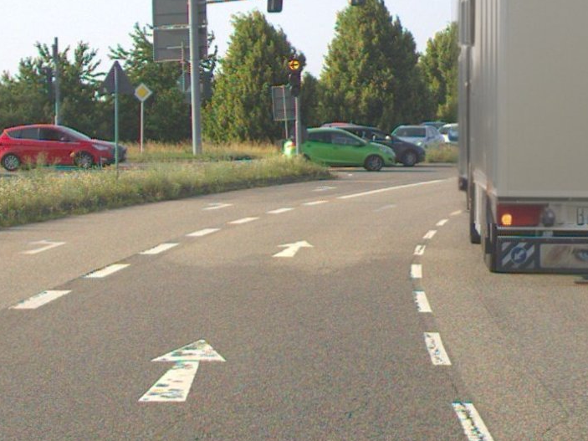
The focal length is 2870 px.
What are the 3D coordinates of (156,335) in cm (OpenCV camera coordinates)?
(-104, 87, 2176)

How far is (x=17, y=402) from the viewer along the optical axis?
16.6 m

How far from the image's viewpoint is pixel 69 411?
16.0 m

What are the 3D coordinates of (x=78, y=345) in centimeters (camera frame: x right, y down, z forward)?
(-158, 90, 2095)

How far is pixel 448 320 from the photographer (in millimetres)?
23663

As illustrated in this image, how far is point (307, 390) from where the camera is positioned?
17.4 metres

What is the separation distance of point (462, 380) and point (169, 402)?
2374mm

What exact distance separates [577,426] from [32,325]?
8.57 m

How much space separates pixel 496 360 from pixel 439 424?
4303mm

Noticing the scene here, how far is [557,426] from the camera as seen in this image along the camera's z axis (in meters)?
15.3

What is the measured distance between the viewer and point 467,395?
16959mm

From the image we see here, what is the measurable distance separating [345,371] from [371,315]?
225 inches

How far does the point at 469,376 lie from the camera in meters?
18.3

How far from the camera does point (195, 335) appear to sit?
2181 centimetres

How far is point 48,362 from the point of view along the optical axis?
19.4 m

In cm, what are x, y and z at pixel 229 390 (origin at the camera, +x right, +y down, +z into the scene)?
(-39, 103, 1746)
